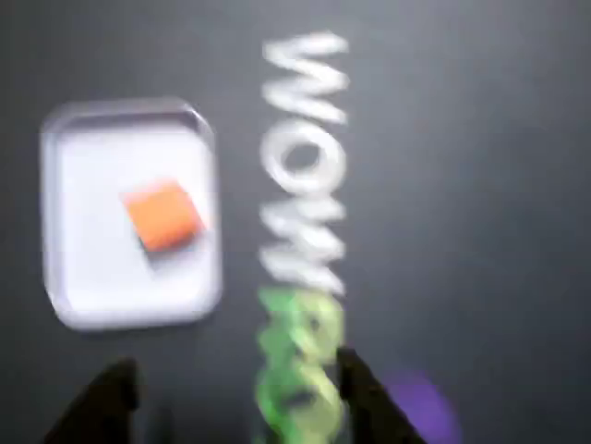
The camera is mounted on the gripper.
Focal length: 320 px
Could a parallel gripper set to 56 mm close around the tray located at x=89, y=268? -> No.
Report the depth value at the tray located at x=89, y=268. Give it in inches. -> 8.6 in.
